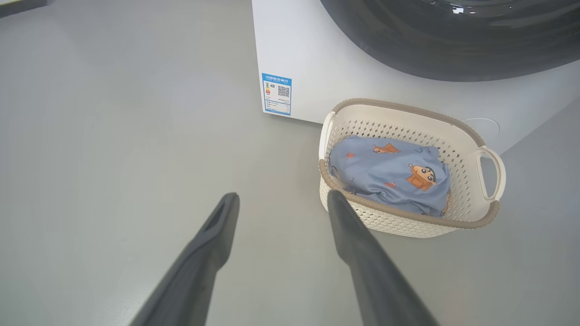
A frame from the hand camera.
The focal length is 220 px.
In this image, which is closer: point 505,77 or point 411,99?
Point 505,77 is closest.
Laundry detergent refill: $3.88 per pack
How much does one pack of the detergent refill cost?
One pack of the detergent refill costs $3.88.
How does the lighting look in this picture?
The scene is evenly and brightly lit, with a slightly washed-out look.
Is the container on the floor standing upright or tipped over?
Standing upright
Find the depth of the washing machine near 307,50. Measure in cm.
Maybe 39.8 centimetres.
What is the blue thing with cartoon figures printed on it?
A piece of fabric or clothing
